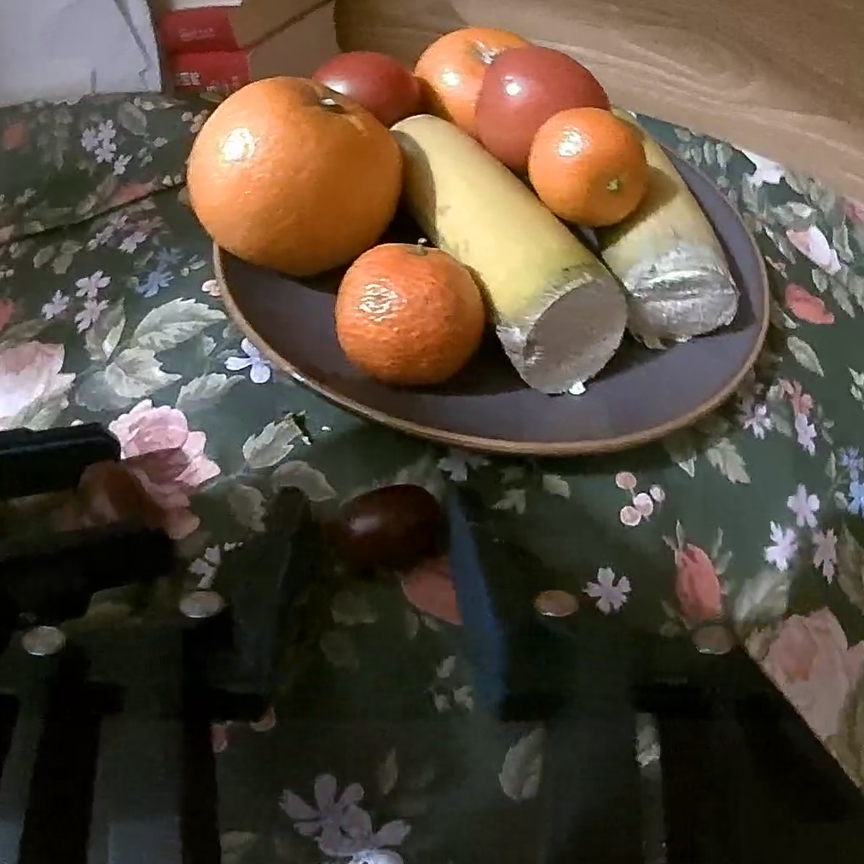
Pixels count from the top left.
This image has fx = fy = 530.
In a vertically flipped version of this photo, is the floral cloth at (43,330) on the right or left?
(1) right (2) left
(2) left
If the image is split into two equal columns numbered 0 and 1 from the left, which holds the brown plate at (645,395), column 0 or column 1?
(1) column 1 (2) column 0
(1) column 1
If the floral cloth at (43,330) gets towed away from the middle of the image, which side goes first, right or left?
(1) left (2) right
(1) left
